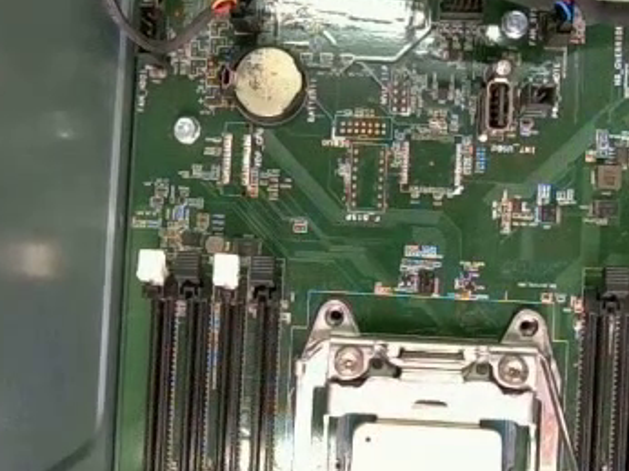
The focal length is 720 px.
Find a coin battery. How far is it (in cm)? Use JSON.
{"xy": [266, 84], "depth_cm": 20.6}
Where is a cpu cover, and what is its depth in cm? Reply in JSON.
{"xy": [424, 370], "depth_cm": 20.3}
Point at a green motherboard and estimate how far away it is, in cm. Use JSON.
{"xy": [373, 182], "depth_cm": 21.1}
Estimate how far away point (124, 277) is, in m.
0.212
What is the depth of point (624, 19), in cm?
19.9
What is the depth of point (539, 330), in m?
0.207
